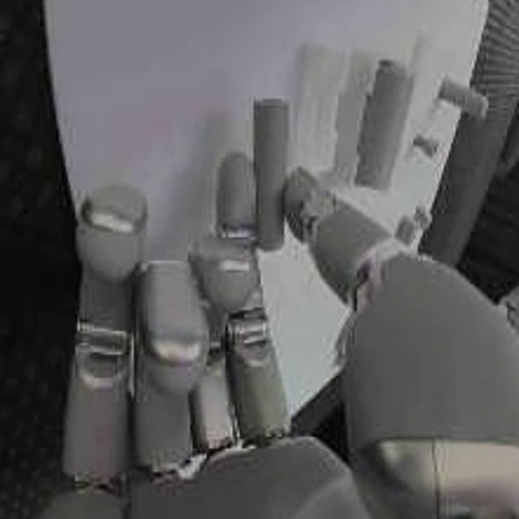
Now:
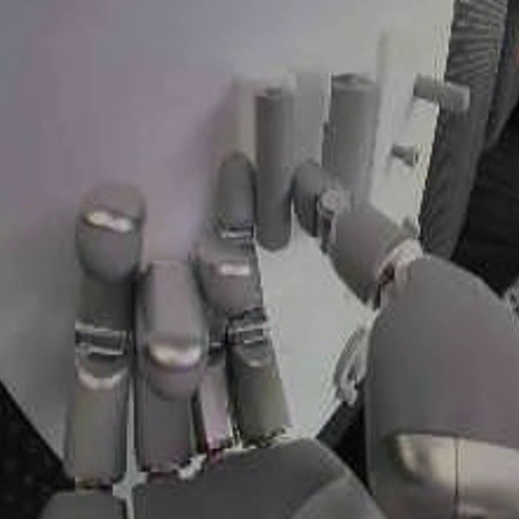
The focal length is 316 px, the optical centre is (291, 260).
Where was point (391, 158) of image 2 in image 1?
[413, 147]
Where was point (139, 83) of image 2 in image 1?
[238, 24]
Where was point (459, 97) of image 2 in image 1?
[479, 104]
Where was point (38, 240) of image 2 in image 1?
[140, 122]
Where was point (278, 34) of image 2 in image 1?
[340, 16]
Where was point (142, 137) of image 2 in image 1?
[233, 66]
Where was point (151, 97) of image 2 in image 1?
[245, 37]
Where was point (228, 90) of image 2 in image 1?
[299, 49]
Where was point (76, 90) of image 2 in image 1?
[193, 14]
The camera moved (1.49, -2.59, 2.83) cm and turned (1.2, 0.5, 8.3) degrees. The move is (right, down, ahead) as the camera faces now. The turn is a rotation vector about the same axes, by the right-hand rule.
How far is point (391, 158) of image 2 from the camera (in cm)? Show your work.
In image 1: (413, 147)
Lens distortion: too large to triangulate
Depth ~ 23.2 cm
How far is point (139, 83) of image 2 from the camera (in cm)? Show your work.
In image 1: (238, 24)
Lens distortion: too large to triangulate
Depth ~ 8.8 cm
